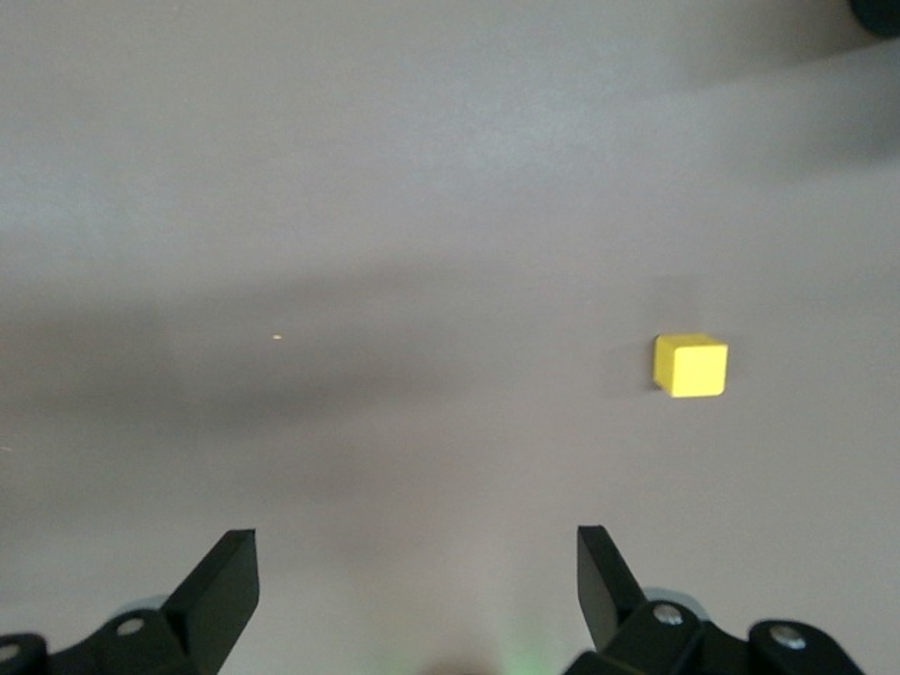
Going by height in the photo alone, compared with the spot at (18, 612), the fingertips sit higher.
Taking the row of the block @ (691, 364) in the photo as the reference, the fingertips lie below it.
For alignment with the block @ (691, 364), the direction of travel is right.
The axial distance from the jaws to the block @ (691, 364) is 34.8 cm.
